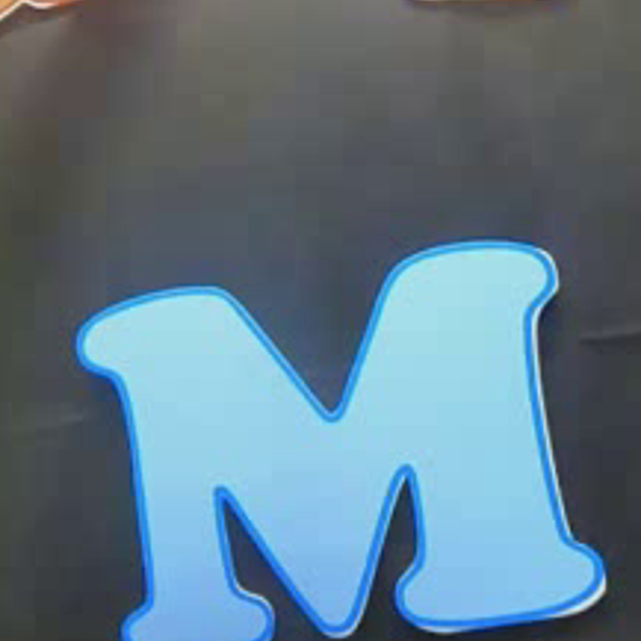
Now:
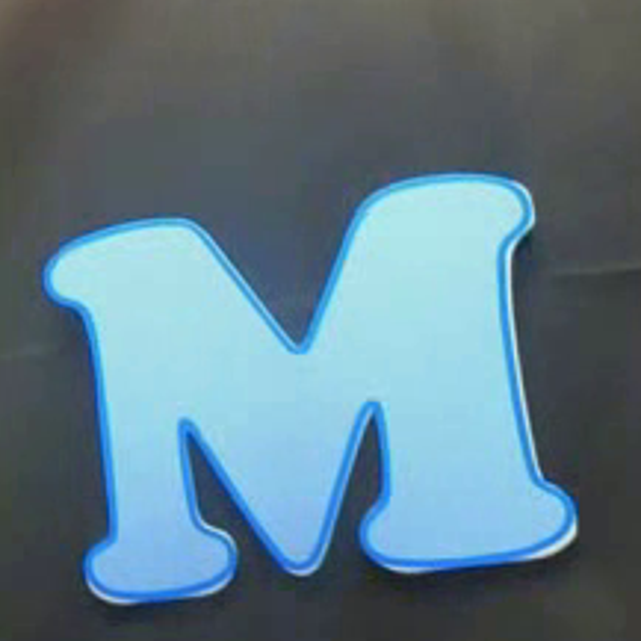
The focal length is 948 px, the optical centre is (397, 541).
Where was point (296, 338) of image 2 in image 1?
[329, 405]
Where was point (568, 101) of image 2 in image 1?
[584, 164]
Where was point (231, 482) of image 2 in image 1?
[267, 547]
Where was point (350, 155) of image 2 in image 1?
[375, 221]
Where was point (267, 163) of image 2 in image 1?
[294, 230]
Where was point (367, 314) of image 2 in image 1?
[399, 381]
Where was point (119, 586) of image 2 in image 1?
out of view
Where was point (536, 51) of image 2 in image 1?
[552, 117]
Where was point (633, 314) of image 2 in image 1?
out of view
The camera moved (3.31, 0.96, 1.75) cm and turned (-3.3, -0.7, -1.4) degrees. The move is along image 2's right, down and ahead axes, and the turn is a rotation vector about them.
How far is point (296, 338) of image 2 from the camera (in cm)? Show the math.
In image 1: (329, 405)
Lens distortion: too large to triangulate
Depth by eye ≈ 62.9 cm
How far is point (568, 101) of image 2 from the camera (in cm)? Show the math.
In image 1: (584, 164)
Lens distortion: too large to triangulate
Depth by eye ≈ 60.7 cm
